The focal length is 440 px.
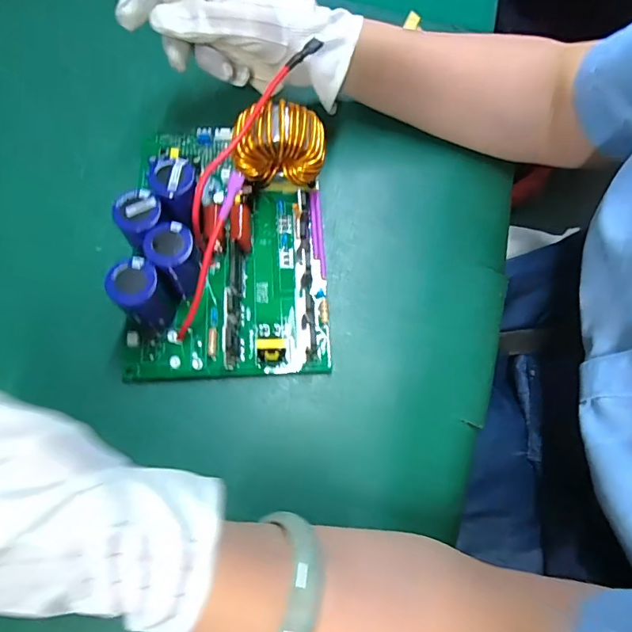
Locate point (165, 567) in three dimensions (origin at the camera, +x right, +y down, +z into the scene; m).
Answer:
(-0.058, 0.096, 0.169)

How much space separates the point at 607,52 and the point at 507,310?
8.65 inches

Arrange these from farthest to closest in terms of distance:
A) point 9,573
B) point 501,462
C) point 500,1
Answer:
point 500,1, point 501,462, point 9,573

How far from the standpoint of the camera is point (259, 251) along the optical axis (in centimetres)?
32.7

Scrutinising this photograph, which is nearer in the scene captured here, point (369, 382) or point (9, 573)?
point (9, 573)

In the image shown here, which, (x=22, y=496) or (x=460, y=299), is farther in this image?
(x=460, y=299)

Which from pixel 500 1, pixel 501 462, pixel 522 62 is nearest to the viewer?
pixel 522 62

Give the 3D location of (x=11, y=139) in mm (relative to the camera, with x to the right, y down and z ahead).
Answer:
(-249, -144, 361)

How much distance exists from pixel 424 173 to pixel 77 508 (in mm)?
338

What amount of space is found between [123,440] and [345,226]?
0.710ft

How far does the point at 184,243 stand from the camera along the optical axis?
0.872ft

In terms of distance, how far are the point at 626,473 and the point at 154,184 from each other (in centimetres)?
33.3

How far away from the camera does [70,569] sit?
0.510 feet

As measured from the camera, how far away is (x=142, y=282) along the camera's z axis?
258 millimetres

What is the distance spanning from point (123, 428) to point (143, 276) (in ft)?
0.316

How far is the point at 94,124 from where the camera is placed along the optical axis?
14.28 inches

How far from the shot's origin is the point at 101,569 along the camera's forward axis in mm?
160

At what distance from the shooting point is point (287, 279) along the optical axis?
32.0 cm

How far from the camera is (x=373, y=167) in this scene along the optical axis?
36.6 cm

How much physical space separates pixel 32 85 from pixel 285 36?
0.235 metres

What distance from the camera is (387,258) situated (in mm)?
342

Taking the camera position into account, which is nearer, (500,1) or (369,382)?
(369,382)

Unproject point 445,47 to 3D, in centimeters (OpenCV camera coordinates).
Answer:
(9.8, -20.2, 33.3)
